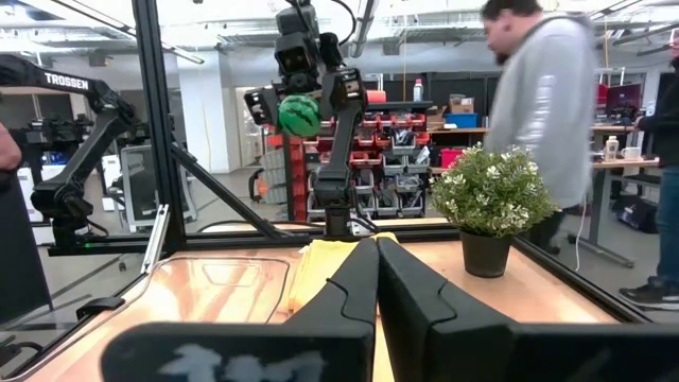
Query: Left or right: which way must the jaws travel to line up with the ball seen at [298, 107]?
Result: Left
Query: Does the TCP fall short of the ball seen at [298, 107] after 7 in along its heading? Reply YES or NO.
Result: YES
